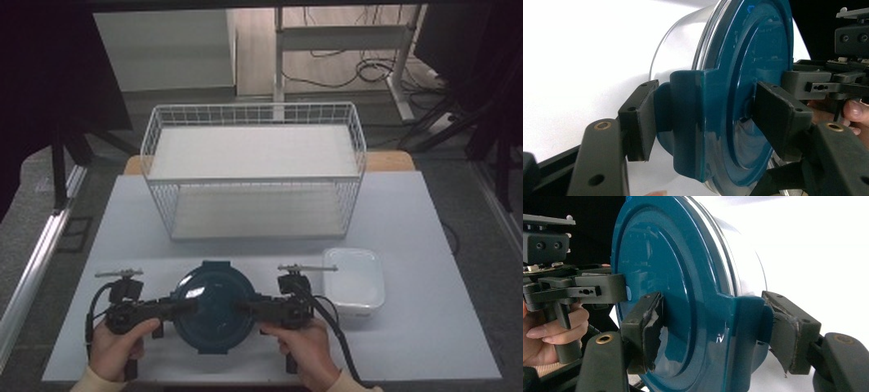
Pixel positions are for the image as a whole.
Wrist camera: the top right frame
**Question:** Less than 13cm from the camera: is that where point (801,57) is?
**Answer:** No.

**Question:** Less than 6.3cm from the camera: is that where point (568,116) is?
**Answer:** No.

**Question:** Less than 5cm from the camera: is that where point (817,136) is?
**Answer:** No.

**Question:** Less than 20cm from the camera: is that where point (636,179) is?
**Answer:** Yes.

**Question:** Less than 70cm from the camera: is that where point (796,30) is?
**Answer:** Yes.

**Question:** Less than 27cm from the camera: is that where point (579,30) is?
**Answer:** Yes.

